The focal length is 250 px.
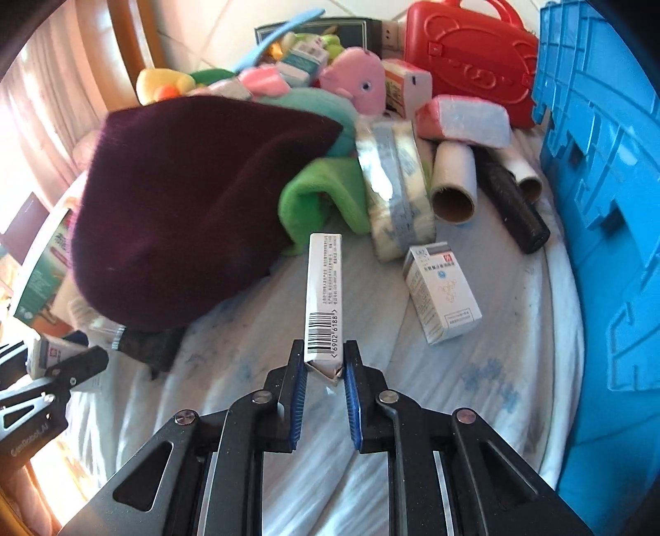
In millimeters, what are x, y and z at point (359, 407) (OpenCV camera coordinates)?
(11, 40, 73)

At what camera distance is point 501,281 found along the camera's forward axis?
0.556 ft

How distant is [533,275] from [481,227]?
0.067 meters

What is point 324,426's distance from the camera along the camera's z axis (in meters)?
0.131

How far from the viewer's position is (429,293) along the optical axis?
0.150 metres

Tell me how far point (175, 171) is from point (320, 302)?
0.135m

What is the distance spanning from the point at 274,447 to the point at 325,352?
0.046m

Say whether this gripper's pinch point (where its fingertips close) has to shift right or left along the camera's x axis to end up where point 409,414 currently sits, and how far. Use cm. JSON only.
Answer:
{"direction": "right", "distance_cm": 2.4}

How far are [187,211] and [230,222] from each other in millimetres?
31

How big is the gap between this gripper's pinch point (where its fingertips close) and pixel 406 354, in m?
0.055

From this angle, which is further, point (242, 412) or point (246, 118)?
point (246, 118)

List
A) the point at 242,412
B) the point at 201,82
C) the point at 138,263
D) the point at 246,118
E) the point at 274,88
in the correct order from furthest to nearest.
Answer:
1. the point at 201,82
2. the point at 274,88
3. the point at 246,118
4. the point at 138,263
5. the point at 242,412

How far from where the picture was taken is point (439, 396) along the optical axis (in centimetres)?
13.4

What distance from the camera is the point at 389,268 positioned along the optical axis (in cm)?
18.5

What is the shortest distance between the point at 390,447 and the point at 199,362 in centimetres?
14.1

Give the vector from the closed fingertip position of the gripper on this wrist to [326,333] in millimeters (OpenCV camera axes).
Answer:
(-1, -15, -24)

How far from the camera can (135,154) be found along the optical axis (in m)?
0.132

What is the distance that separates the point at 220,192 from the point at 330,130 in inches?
3.94

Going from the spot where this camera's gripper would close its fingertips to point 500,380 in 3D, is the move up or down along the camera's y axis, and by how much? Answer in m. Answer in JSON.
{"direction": "down", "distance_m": 0.029}

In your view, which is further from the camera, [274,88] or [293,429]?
[274,88]

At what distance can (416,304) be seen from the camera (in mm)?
166

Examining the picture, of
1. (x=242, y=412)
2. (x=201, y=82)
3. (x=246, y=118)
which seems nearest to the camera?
(x=242, y=412)

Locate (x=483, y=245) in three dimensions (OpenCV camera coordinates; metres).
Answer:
(0.138, -0.032, 0.190)

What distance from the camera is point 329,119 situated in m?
0.180

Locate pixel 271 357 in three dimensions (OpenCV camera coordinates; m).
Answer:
(-0.034, 0.048, 0.155)

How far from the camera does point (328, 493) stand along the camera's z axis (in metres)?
0.108

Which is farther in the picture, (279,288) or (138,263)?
(279,288)
